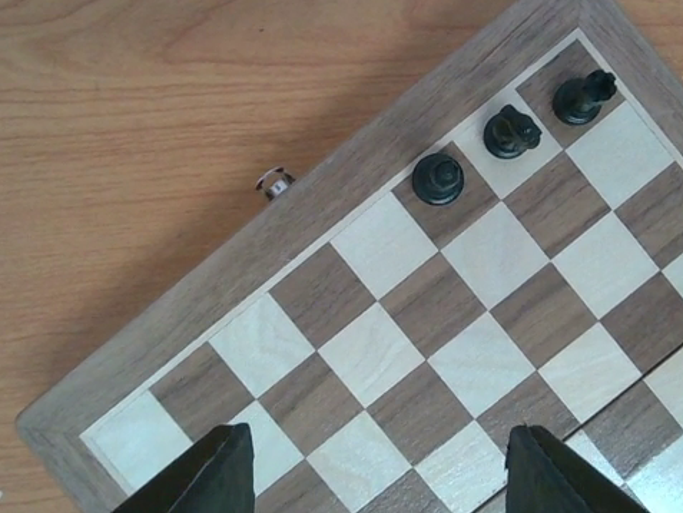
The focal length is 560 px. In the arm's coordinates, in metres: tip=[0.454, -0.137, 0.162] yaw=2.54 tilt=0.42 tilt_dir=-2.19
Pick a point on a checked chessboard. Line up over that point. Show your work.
Checked chessboard: pixel (614, 291)
Going straight down, the gripper lands at: (380, 343)
Error right in the image ~ 0.089 m
Error up in the image ~ 0.020 m
Image right, in the arm's axes = (cos(yaw), sin(yaw)) = (cos(2.54), sin(2.54)) = (-0.824, 0.566)
Image up, in the arm's axes = (-sin(yaw), cos(yaw)) = (-0.566, -0.824)
Move = error right * image right + error up * image up = 0.089 * (-0.824, 0.566) + 0.020 * (-0.566, -0.824) = (-0.085, 0.034) m
Goal = tip + move = (0.454, -0.137) + (-0.085, 0.034) = (0.369, -0.103) m
Length of the move = sqrt((-0.085)**2 + 0.034**2) = 0.092 m
Lined up to begin with (within 0.02 m)? 0.092 >= 0.02, so no
